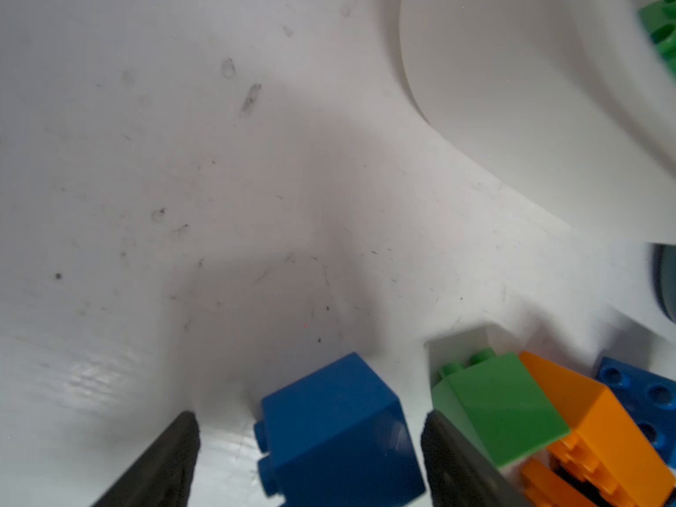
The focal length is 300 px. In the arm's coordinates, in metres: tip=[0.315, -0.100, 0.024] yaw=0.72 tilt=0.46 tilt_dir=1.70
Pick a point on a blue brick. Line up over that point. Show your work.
Blue brick: at (337, 436)
Where the gripper would land: (306, 426)
Offset right in the image ≈ 0.004 m
Offset up in the image ≈ 0.006 m, ignoring height (the point only appears below the landing spot because of the viewpoint)
Image right, in the arm's axes = (cos(yaw), sin(yaw)) = (cos(0.72), sin(0.72)) = (0.752, 0.659)
Image up, in the arm's axes = (-sin(yaw), cos(yaw)) = (-0.659, 0.752)
Move = offset right × image right + offset up × image up = 0.004 × (0.752, 0.659) + 0.006 × (-0.659, 0.752) = (-0.001, 0.007) m
Goal = tip + move = (0.315, -0.100) + (-0.001, 0.007) = (0.314, -0.093) m
Length of the move = √((-0.001)² + 0.007²) = 0.007 m
Lined up before moving (within 0.02 m)? 0.007 < 0.02, so yes
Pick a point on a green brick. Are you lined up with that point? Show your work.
Green brick: at (500, 409)
Where the gripper would land: (306, 426)
Offset right in the image ≈ 0.070 m
Offset up in the image ≈ -0.003 m
Image right, in the arm's axes = (cos(yaw), sin(yaw)) = (cos(0.72), sin(0.72)) = (0.752, 0.659)
Image up, in the arm's axes = (-sin(yaw), cos(yaw)) = (-0.659, 0.752)
Move = offset right × image right + offset up × image up = 0.070 × (0.752, 0.659) + (-0.003) × (-0.659, 0.752) = (0.055, 0.044) m
Goal = tip + move = (0.315, -0.100) + (0.055, 0.044) = (0.370, -0.056) m
Length of the move = √(0.055² + 0.044²) = 0.070 m
Lined up (within 0.02 m)? 0.070 ≥ 0.02, so no
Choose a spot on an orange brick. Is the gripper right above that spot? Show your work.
Orange brick: at (598, 431)
Where the gripper would land: (306, 426)
Offset right in the image ≈ 0.103 m
Offset up in the image ≈ -0.010 m
Image right, in the arm's axes = (cos(yaw), sin(yaw)) = (cos(0.72), sin(0.72)) = (0.752, 0.659)
Image up, in the arm's axes = (-sin(yaw), cos(yaw)) = (-0.659, 0.752)
Move = offset right × image right + offset up × image up = 0.103 × (0.752, 0.659) + (-0.010) × (-0.659, 0.752) = (0.084, 0.060) m
Goal = tip + move = (0.315, -0.100) + (0.084, 0.060) = (0.399, -0.040) m
Length of the move = √(0.084² + 0.060²) = 0.103 m
Lined up (within 0.02 m)? 0.103 ≥ 0.02, so no
